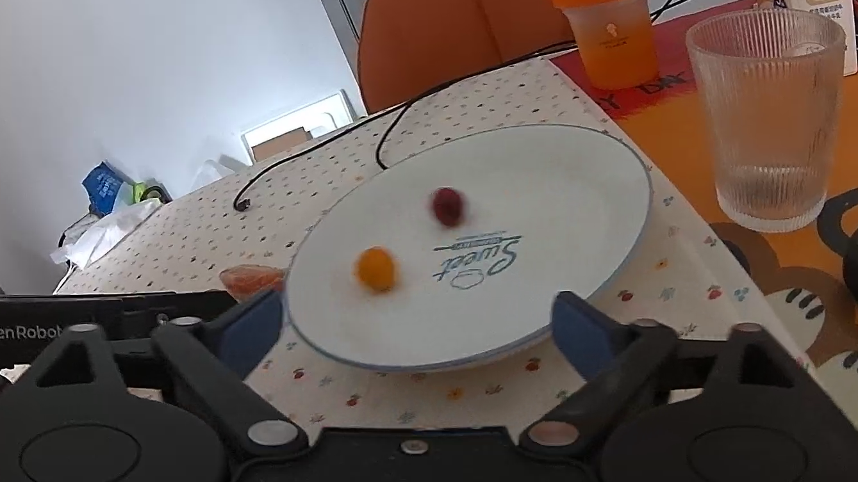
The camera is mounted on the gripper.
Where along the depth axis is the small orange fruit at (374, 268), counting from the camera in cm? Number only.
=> 27.3
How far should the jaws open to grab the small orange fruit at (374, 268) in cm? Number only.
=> 2.4
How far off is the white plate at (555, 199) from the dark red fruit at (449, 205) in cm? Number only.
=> 6.8
